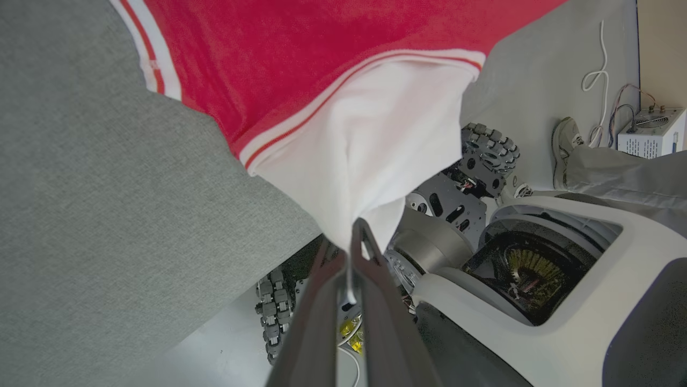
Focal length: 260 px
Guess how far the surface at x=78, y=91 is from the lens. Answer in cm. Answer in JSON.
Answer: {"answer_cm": 13.0}
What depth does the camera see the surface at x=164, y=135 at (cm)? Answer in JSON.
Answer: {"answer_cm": 15.0}
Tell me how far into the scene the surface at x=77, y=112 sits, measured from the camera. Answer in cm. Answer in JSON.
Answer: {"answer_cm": 13.1}
